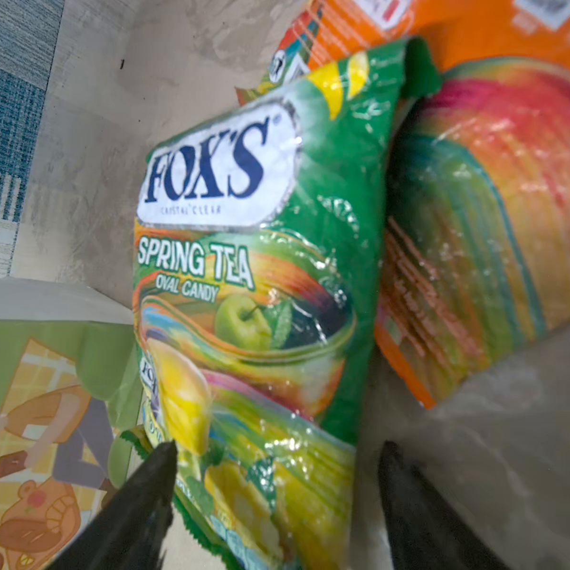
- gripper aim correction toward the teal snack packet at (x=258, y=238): Left 0.6 cm; up 5.8 cm.
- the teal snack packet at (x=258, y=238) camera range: 8.8 cm.
